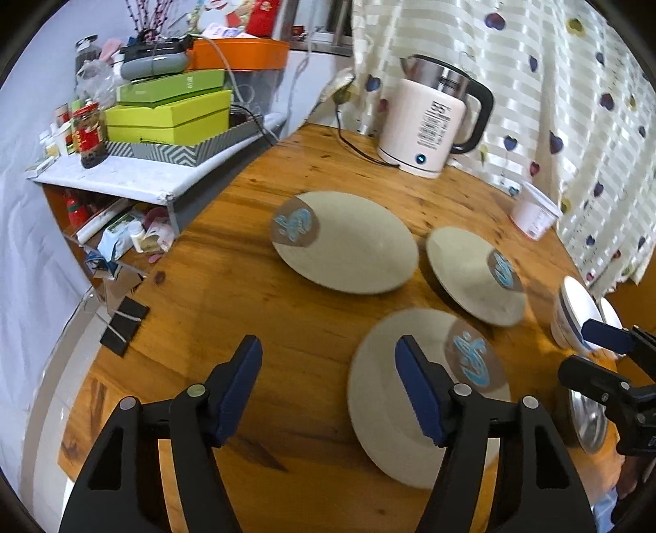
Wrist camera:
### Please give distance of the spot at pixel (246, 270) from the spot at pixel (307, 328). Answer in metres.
0.079 m

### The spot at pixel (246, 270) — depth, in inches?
8.7 in

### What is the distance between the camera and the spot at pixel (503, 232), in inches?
15.0 in

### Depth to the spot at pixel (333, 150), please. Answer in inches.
17.6 in

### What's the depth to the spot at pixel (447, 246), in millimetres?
279 mm

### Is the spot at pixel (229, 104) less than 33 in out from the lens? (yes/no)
yes

